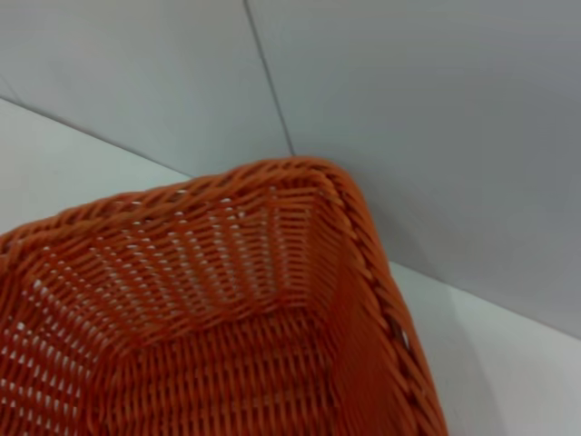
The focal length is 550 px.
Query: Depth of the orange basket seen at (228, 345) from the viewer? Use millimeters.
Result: Approximately 339 mm.
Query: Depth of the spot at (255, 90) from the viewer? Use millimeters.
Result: Approximately 303 mm.
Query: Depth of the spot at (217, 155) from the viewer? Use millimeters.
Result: Approximately 390 mm.
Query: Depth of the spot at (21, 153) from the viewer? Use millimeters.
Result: Approximately 555 mm.
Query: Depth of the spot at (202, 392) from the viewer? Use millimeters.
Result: Approximately 321 mm.
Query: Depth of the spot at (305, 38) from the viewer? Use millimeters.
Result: Approximately 248 mm.
